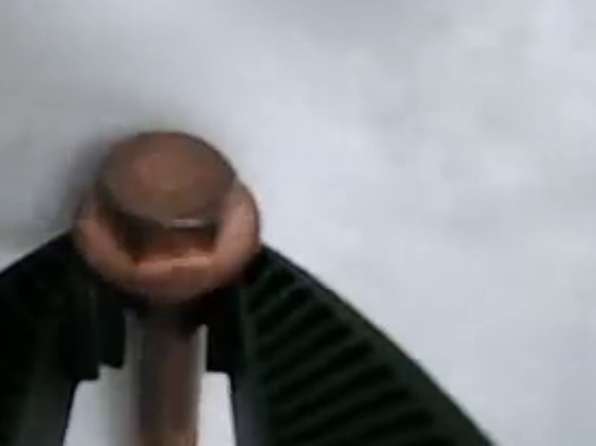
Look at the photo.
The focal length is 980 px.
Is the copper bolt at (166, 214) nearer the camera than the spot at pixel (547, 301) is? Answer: yes
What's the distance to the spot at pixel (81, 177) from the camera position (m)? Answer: 0.119 metres
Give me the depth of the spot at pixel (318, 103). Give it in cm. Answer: 11.5 centimetres
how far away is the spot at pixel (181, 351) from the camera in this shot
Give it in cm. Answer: 12.4 centimetres
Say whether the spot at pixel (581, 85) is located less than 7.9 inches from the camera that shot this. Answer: yes
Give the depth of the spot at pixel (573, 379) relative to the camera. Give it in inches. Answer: 6.0 inches
